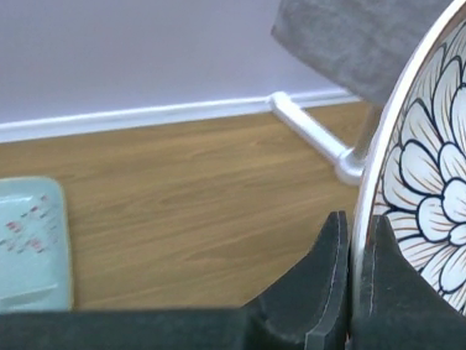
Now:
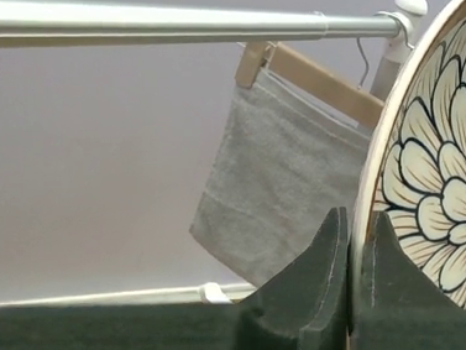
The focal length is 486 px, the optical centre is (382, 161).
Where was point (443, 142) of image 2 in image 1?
moved
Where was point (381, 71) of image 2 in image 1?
out of view
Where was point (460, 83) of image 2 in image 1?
moved
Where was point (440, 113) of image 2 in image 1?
moved
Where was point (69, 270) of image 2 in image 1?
[151, 82]
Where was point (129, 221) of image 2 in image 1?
[200, 32]
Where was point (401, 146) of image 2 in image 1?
moved
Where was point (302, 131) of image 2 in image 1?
out of view
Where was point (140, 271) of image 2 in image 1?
[214, 83]
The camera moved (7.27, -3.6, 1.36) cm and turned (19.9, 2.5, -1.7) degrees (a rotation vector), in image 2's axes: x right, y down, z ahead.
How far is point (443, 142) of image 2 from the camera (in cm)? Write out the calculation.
Same point in image 1: it moved, so can't triangulate
Depth ~ 18.9 cm
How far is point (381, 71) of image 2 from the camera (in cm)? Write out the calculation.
Same point in image 1: out of view, so can't triangulate
Depth ~ 47.0 cm
